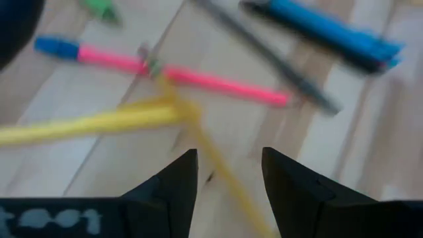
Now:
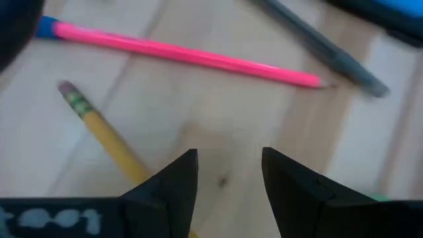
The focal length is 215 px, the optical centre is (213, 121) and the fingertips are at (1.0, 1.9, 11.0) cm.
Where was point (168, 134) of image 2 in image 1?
[166, 141]
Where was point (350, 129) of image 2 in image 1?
[311, 139]
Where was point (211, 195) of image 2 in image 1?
[200, 195]
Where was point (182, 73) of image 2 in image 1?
[178, 91]
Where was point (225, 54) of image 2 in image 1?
[213, 76]
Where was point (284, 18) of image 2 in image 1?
[259, 48]
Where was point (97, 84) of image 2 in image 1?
[108, 100]
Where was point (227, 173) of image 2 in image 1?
[212, 175]
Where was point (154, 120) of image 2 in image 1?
[155, 130]
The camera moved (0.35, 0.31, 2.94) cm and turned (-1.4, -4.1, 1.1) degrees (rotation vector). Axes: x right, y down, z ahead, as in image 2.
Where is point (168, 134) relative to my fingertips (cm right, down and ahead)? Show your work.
Same point in image 1: (166, 141)
Lens distortion: small
Without the rotation = (166, 141) rotated by (1.4, 4.1, -1.1) degrees = (182, 136)
Shift in x = 182 - 168 = 14 px
Pixels from centre = 182 - 213 = -31 px
Depth = (focal length × move right - pixels from centre × move ahead) / shift = (215 × 0.35 - (-31) × 2.94) / 14 = (75.25 - (-91.14)) / 14 = 166.39 / 14 = 11.9 cm
Right of the camera = (x - centre x) × depth / focal length = (168 - 213) × 11.9 / 215 = -2.5 cm
Down from the camera = (y - centre y) × depth / focal length = (134 - 121) × 11.9 / 215 = 0.7 cm
From the fingertips = (right, down, depth) - fingertips = (-2.5, 0.7, 11.9) - (1.0, 1.9, 11.0) = (-3.5, -1.2, 0.9) cm
Between the fingers? maybe
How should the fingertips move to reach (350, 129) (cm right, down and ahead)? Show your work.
Same point in image 1: (311, 139)
Lens distortion: small
Without the rotation = (311, 139) rotated by (1.4, 4.1, -1.1) degrees = (330, 132)
Shift in x = 330 - 350 = -20 px
Pixels from centre = 330 - 213 = 117 px
Depth = (focal length × move right - pixels from centre × move ahead) / shift = (215 × 0.35 - 117 × 2.94) / (-20) = (75.25 - 343.98) / (-20) = -268.73 / (-20) = 13.4 cm
Right of the camera ≈ 8.7 cm
Down from the camera ≈ 0.6 cm
From the fingertips = (right, down, depth) - fingertips = (8.7, 0.6, 13.4) - (1.0, 1.9, 11.0) = (7.7, -1.3, 2.4) cm
Between the fingers? no
